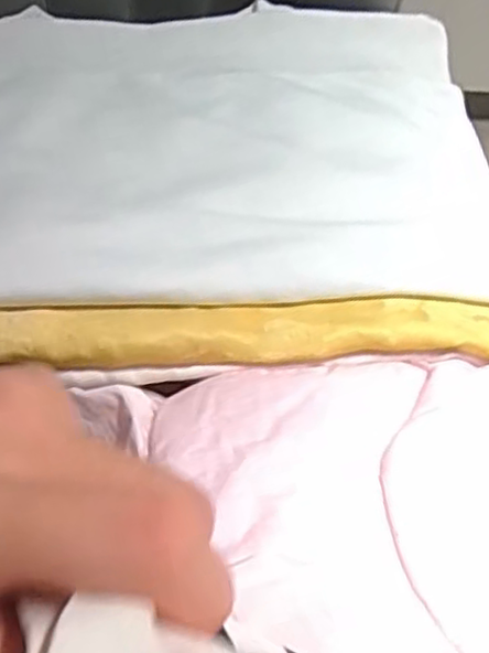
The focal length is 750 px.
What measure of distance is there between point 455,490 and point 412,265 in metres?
0.15

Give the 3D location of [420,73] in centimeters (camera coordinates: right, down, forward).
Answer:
(13.2, -19.4, 62.1)

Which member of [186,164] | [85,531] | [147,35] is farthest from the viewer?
[147,35]

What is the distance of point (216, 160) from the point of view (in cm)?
49.6

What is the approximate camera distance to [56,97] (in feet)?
1.72

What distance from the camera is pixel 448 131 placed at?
1.954ft

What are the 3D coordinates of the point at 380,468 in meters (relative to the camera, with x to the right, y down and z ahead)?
(0.067, 0.072, 0.382)

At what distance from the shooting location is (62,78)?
53.9 cm

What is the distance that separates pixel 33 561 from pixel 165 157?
0.39 metres

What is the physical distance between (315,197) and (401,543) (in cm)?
22.5

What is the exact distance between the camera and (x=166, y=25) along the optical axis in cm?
60.5

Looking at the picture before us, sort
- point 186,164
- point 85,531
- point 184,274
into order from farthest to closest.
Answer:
point 186,164 > point 184,274 > point 85,531

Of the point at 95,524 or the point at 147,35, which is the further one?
the point at 147,35

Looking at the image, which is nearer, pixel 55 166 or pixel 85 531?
pixel 85 531

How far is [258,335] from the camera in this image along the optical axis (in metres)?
0.44

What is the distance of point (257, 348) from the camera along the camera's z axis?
0.44 m

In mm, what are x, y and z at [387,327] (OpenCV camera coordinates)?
(81, 2, 452)

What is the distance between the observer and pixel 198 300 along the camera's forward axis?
1.457 ft

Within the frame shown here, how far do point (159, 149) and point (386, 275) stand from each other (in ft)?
0.55

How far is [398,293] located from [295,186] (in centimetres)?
9.5

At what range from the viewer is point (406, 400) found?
1.367 ft

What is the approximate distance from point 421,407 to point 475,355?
0.07 metres

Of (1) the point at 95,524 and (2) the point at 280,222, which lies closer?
(1) the point at 95,524
